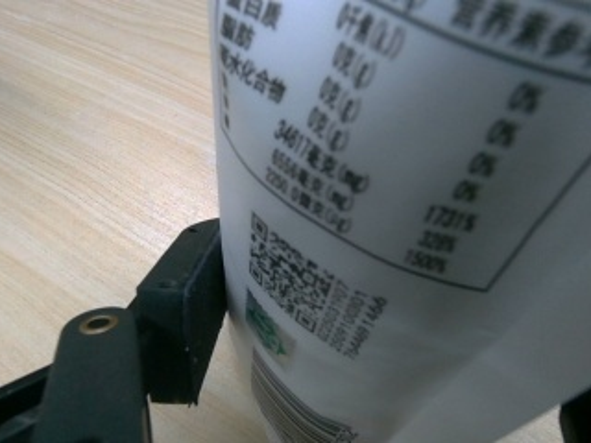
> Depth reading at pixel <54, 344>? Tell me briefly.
128mm or so.
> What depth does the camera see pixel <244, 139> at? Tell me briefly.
51mm.
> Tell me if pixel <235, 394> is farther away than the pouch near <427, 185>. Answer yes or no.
Yes
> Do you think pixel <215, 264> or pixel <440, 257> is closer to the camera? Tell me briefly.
Pixel <440, 257>, by the look of it.
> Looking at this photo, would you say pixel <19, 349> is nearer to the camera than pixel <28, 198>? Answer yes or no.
Yes
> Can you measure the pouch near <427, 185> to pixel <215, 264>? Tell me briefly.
Just about 58mm.
